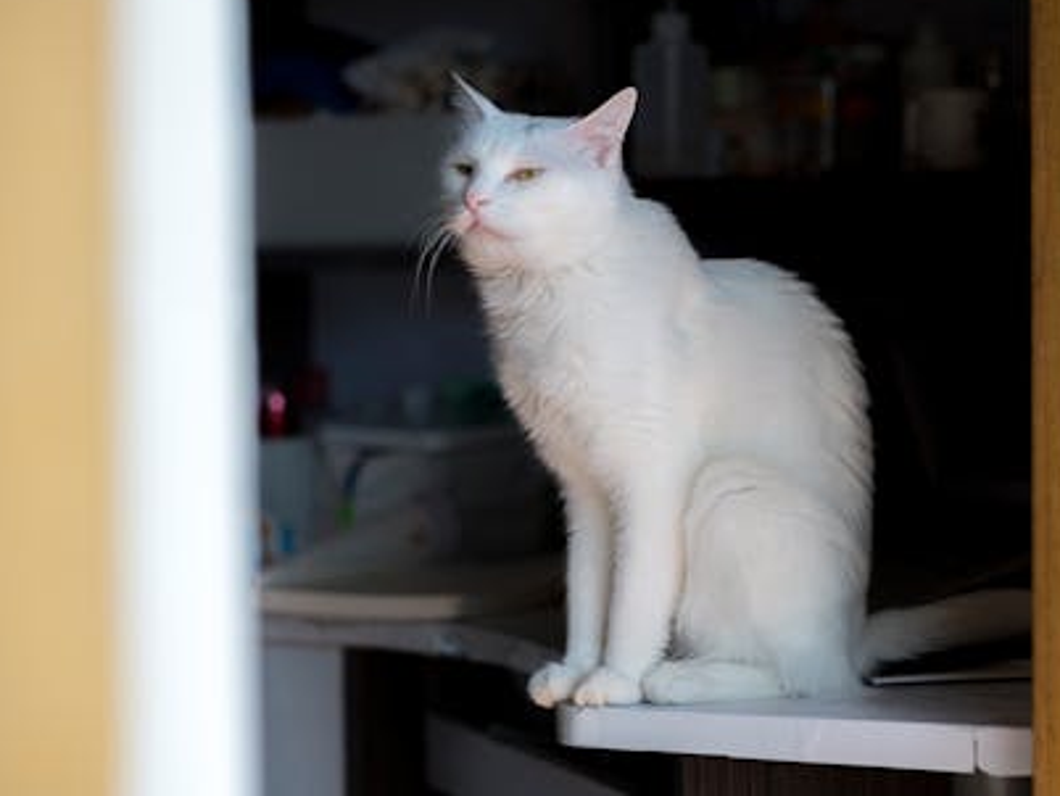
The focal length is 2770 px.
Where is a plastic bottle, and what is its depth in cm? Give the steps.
Location: (671, 101)
Opposite edges: (671, 6), (671, 175)
Size in the image = 175 - 6 = 169 px
Physical size ≈ 14.7 cm
Distance from the camera = focal length · physical size / size in the image = 2770 · 14.7 / 169 = 240.9 cm
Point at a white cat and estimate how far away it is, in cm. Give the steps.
Location: (681, 430)
Opposite edges: (460, 83), (829, 694)
Size in the image = √((829 - 460)² + (694 - 83)²) = 714 px
Physical size ≈ 45.2 cm
Distance from the camera = focal length · physical size / size in the image = 2770 · 45.2 / 714 = 175.4 cm
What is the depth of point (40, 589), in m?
1.337
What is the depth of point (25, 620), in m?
1.337
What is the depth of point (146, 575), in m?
1.342
